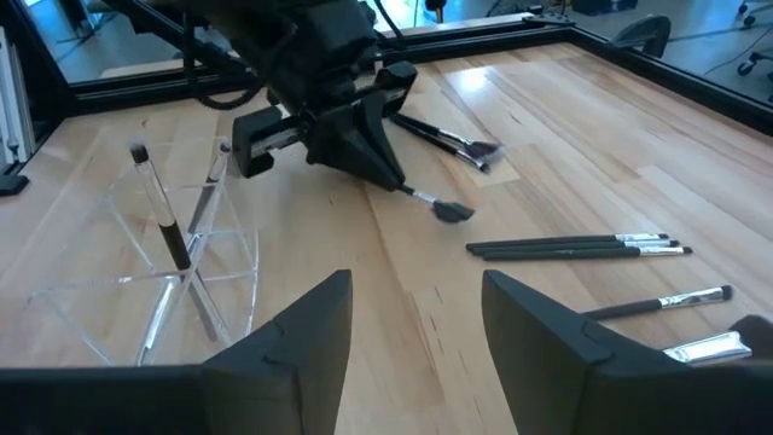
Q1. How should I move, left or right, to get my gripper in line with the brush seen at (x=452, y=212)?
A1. right

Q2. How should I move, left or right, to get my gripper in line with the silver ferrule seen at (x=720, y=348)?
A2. right

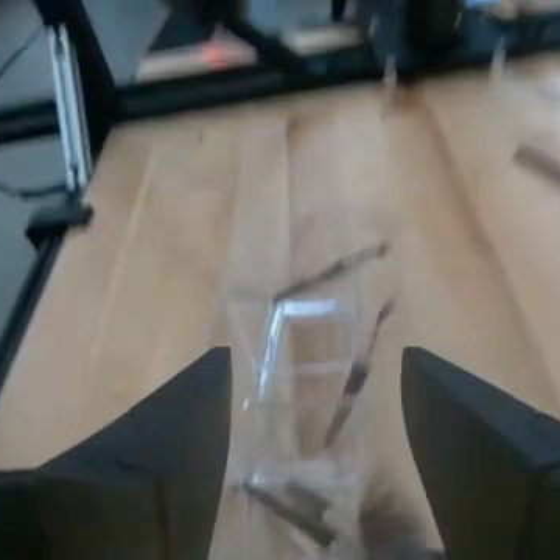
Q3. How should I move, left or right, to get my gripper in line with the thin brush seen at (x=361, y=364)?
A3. right

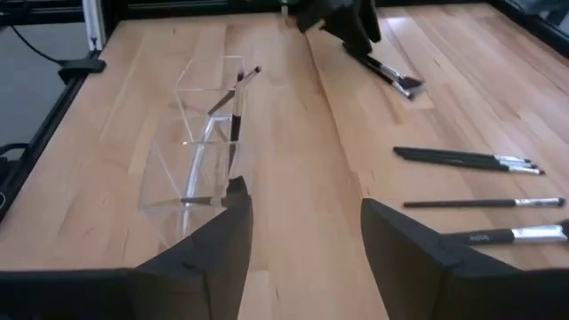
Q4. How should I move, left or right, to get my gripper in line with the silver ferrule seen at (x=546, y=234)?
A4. right

